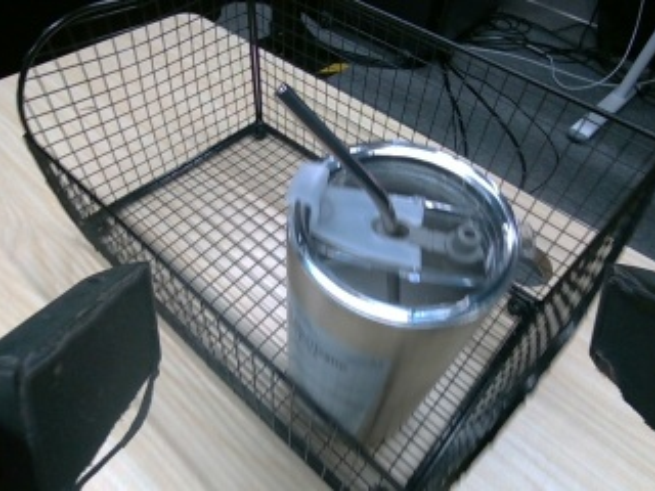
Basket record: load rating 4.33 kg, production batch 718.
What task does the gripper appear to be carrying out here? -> It seems to be placing a tumbler into a wire basket or picking it up from there.
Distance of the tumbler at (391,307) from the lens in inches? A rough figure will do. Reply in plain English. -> About 6 in.
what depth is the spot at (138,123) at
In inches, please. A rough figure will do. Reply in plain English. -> I'd say 18 in.
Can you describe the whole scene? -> A black wire mesh basket sits on a light wood-grain table, holding a metallic tumbler with a clear lid and a dark straw. Two black gripper fingers show at the left and right edges. Beyond the table, cables run across a grey floor near a white furniture leg.
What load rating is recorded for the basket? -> 4.33 kg
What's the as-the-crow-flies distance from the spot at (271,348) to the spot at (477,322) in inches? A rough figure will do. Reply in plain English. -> 8 in or so.
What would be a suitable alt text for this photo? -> A metallic tumbler with a clear lid and a straw stands in a black wire basket on a light wooden table.
